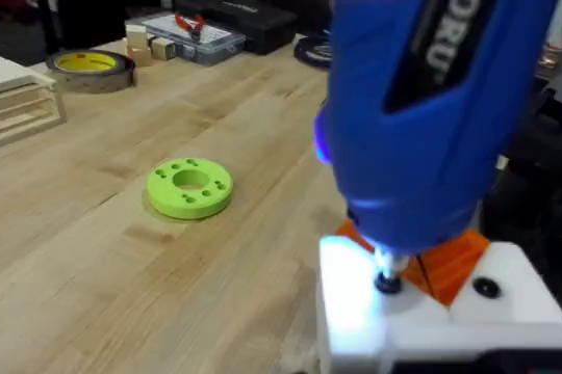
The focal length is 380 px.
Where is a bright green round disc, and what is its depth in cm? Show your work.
Location: (187, 189)
Opposite edges: (145, 189), (232, 189)
Size in pixels = 232 - 145 = 87 px
Actual size ≈ 8.7 cm
Distance from the camera = focal length * actual size / size in pixels = 380 * 8.7 / 87 = 38.0 cm
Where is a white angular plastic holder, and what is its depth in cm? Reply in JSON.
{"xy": [392, 312], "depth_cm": 11.9}
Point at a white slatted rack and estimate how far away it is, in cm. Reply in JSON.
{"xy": [11, 99], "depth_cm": 44.2}
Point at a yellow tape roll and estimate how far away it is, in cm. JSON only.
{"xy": [84, 67], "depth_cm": 58.3}
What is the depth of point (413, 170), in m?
0.09
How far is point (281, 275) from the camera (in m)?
0.35
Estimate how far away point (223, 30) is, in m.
0.77
